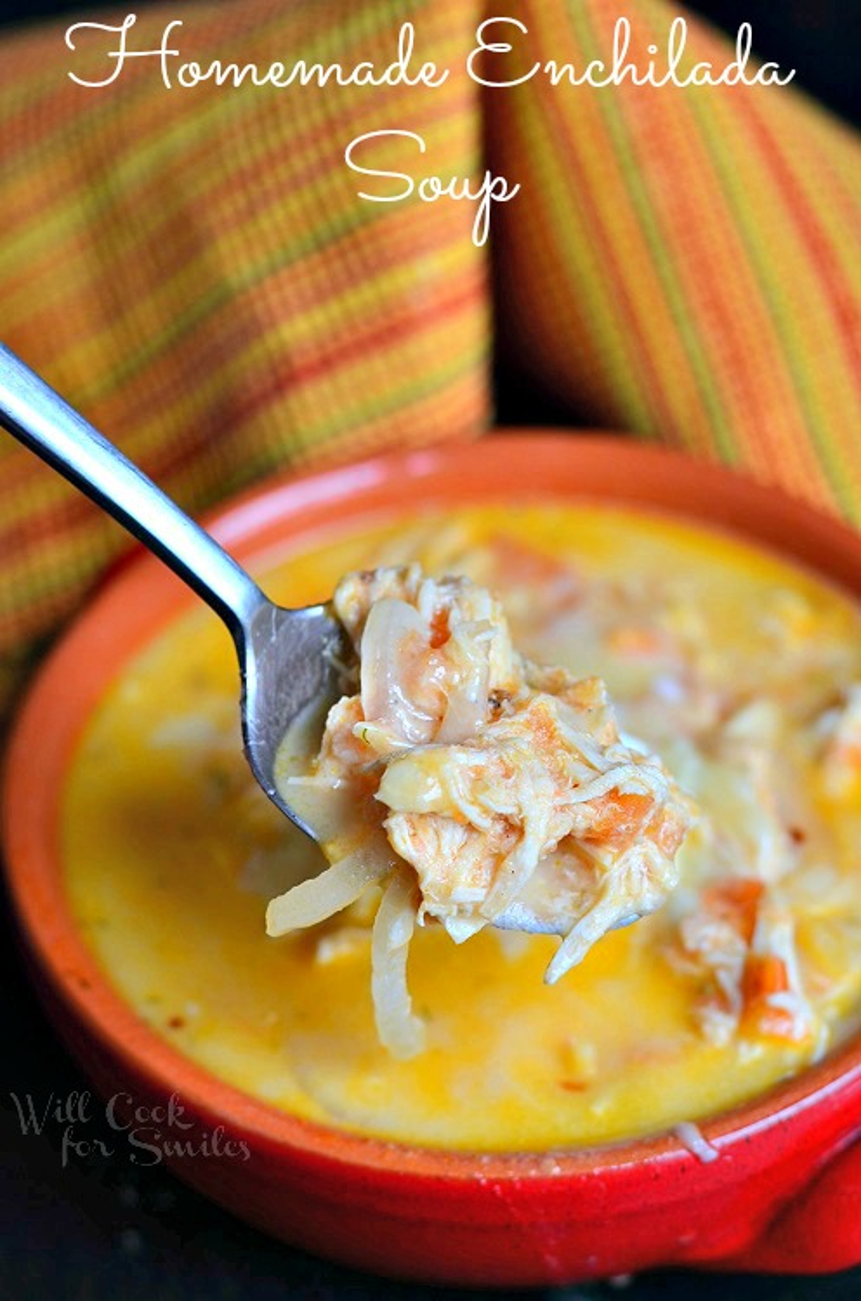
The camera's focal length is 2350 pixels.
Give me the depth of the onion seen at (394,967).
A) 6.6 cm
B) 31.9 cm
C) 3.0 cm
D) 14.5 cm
B
